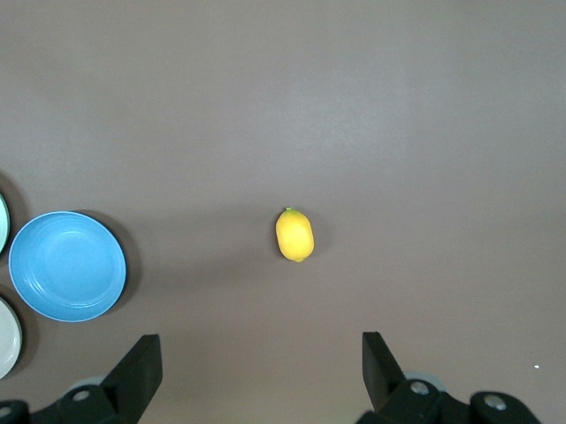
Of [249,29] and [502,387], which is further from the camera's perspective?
[502,387]

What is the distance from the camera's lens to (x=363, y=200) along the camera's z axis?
603mm

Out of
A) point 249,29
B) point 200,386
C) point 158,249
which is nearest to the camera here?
point 249,29

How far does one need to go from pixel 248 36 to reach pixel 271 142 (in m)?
0.176

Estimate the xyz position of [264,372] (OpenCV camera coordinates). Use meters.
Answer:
(-0.039, 0.306, 0.656)

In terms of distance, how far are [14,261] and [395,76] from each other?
0.732m

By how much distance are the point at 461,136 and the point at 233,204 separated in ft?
1.352

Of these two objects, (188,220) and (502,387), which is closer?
(188,220)

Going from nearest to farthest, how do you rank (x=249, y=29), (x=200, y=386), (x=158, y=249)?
(x=249, y=29)
(x=158, y=249)
(x=200, y=386)

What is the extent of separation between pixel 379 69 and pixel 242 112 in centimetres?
24.0

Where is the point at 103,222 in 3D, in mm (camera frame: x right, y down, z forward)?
(-323, 16, 607)

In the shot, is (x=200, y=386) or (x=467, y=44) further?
(x=200, y=386)

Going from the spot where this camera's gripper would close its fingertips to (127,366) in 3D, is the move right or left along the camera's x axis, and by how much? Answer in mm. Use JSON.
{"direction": "left", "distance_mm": 45}

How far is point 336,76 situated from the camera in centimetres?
56.8

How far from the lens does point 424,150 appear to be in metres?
0.589

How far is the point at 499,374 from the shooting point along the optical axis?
660 millimetres

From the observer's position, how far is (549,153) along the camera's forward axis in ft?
1.940

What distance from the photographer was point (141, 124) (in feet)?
1.901

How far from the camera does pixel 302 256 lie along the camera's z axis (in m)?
0.571

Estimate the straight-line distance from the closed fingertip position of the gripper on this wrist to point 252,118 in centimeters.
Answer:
47.2

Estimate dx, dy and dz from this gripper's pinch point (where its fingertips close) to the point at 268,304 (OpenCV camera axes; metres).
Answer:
(-0.020, 0.109, 0.470)

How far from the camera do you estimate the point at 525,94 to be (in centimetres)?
57.5

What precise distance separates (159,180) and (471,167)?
1.789 ft

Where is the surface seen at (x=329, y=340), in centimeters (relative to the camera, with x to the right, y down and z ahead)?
(8.4, 24.1, 64.6)

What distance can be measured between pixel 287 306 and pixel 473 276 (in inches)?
13.67

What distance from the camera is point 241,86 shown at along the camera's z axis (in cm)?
57.0

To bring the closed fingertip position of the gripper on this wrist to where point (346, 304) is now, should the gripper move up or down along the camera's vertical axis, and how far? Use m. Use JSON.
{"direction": "down", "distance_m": 0.109}
